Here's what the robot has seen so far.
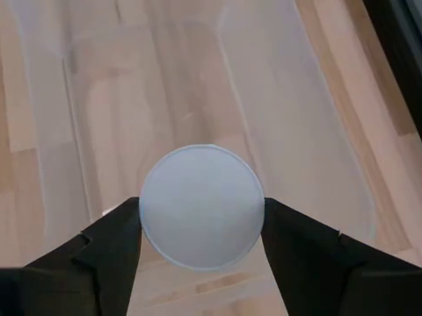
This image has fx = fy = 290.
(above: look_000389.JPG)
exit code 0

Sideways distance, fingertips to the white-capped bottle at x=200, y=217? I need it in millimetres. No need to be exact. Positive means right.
-2
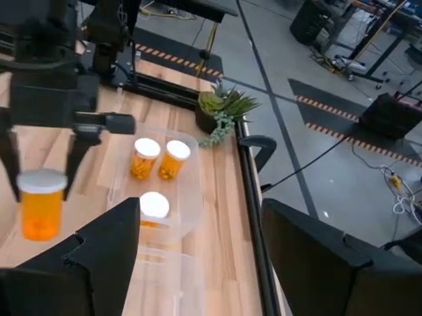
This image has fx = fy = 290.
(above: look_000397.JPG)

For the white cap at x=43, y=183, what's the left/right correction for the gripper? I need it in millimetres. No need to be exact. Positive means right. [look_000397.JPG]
-146
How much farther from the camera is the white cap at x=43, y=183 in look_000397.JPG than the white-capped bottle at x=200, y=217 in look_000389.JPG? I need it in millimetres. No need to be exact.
185
